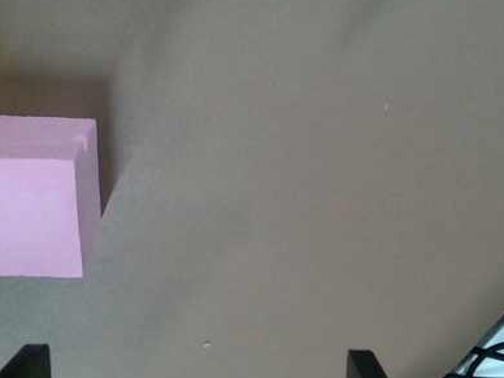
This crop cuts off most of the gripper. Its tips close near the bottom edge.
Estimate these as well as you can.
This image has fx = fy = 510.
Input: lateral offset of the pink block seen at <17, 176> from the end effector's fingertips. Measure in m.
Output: Left: 0.083 m.
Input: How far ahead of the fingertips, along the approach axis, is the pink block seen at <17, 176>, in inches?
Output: Approximately 2.4 in.
